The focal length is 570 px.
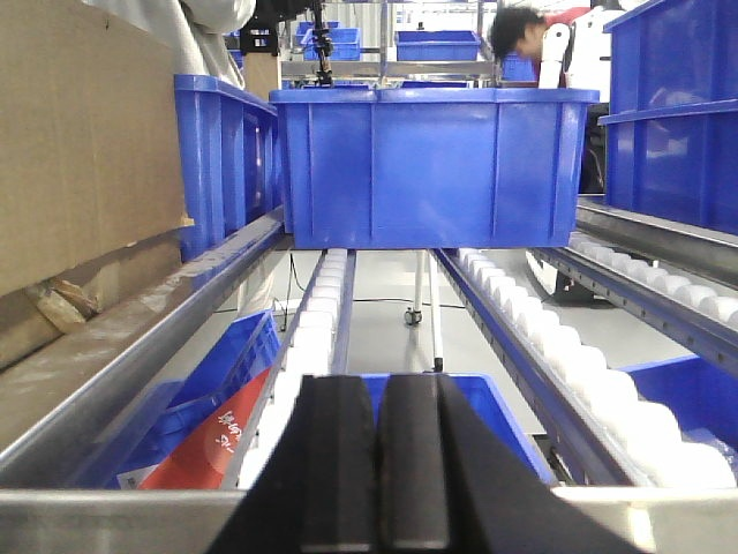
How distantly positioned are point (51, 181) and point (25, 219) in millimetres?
31

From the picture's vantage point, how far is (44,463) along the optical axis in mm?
226

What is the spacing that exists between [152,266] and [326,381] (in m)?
0.40

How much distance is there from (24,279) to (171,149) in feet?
0.83

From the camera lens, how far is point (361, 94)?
23.91 inches

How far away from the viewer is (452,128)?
60.9cm

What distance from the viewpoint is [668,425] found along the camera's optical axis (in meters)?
0.26

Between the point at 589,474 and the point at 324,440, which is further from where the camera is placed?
the point at 589,474

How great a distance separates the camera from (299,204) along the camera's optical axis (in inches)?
25.78

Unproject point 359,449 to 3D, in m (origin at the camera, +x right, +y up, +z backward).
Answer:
(-0.001, -0.029, -0.086)

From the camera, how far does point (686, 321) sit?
0.44 metres

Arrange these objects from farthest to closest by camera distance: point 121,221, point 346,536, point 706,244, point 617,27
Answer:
point 617,27 → point 706,244 → point 121,221 → point 346,536

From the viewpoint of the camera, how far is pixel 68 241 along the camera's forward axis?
319 mm

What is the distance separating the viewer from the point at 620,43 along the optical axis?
905mm

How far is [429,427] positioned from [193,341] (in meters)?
0.33

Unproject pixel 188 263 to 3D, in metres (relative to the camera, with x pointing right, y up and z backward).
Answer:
(-0.162, -0.005, -0.515)

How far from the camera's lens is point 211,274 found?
45.2 cm

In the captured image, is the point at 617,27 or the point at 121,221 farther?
the point at 617,27

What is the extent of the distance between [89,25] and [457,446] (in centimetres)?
35.6

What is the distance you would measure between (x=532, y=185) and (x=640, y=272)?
0.495ft

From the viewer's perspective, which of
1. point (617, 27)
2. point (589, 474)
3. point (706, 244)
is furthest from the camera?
point (617, 27)

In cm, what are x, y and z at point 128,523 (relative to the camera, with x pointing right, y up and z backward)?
(-7.2, -7.9, -17.2)

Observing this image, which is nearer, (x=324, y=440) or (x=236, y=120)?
(x=324, y=440)
